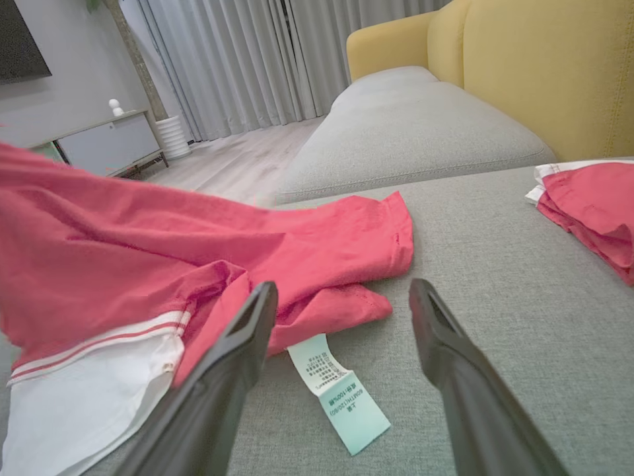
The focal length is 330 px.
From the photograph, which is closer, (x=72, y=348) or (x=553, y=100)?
(x=72, y=348)

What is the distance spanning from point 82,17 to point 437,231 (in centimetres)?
372.5

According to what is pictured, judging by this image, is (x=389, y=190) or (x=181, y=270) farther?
(x=389, y=190)

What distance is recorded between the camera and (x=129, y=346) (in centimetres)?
25.3

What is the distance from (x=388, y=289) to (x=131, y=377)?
0.632 feet

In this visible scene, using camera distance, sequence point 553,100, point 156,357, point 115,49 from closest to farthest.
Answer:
point 156,357 → point 553,100 → point 115,49

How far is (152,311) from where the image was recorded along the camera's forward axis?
0.845ft

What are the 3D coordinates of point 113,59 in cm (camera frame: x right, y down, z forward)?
(-181.7, -159.3, 307.9)

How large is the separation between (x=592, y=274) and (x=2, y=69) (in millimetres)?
3044

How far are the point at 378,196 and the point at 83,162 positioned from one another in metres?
2.48

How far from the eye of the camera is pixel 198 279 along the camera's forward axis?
258 mm

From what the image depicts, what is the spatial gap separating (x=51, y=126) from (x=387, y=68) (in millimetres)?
2482

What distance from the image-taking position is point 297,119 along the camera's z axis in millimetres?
3757

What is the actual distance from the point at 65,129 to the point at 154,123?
67.5 centimetres

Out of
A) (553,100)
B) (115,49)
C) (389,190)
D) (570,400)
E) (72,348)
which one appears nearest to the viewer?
(570,400)

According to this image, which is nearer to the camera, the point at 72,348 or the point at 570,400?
the point at 570,400

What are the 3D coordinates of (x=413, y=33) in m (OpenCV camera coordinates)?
(0.693, -1.462, 2.373)

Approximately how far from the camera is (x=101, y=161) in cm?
239.7

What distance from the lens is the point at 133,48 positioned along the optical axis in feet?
10.03

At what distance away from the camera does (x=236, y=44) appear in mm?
3514

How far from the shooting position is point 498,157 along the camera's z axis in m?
0.55

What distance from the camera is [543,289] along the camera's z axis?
0.665 feet

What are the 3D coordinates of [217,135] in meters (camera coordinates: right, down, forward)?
(-1.164, -1.195, 4.004)
